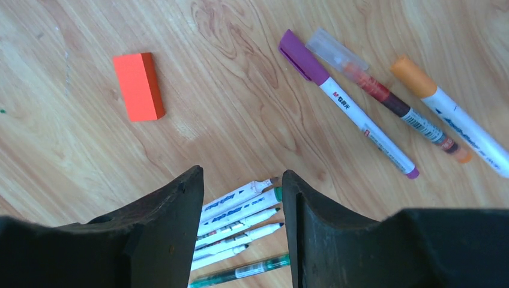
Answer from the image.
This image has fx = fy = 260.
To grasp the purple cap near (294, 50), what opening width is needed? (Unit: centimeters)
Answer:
1.3 cm
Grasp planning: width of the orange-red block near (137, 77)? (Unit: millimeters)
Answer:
28 mm
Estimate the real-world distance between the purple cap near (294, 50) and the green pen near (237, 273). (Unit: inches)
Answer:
8.3 in
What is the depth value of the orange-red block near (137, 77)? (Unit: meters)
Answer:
0.189 m
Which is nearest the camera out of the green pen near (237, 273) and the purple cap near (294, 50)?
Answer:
the purple cap
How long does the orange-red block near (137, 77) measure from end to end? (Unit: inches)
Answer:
1.9 in
